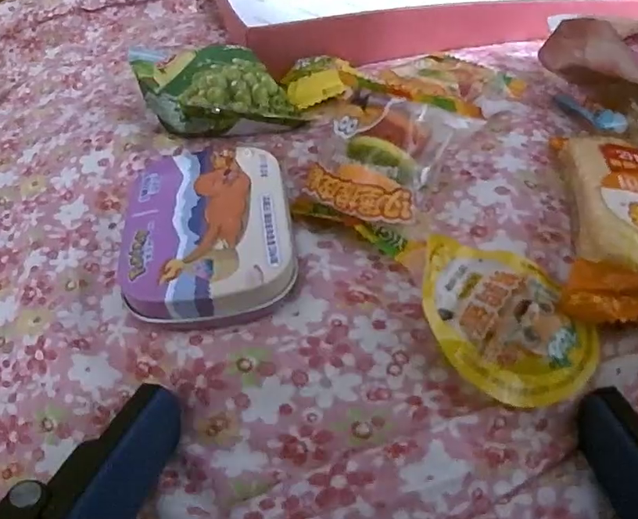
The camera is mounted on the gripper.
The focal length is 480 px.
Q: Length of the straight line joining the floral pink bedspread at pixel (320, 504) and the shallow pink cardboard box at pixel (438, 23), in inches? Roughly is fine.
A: 8 inches
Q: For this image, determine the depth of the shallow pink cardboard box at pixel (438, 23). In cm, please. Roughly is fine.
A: 19 centimetres
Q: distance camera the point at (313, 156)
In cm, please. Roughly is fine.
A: 16 centimetres
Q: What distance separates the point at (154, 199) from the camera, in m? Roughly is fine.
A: 0.13 metres
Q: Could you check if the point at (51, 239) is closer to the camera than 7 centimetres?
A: no
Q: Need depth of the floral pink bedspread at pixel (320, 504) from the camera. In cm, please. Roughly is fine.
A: 9 centimetres
